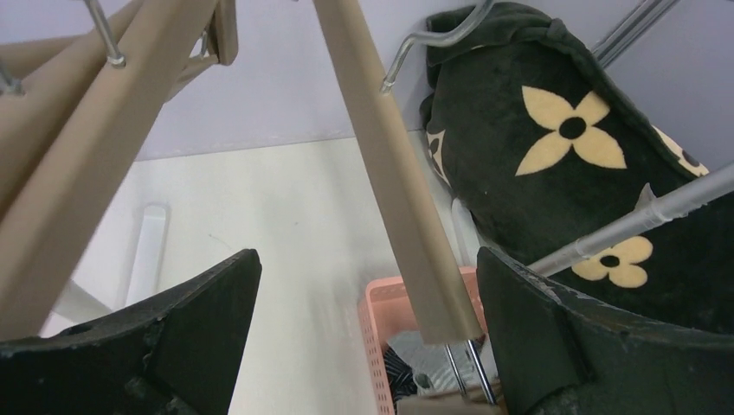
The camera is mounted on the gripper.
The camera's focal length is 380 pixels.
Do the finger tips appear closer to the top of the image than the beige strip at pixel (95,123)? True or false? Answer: false
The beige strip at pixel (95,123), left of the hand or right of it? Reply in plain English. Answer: left
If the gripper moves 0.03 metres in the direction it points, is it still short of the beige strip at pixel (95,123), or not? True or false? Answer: false
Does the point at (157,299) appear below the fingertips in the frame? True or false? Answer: true
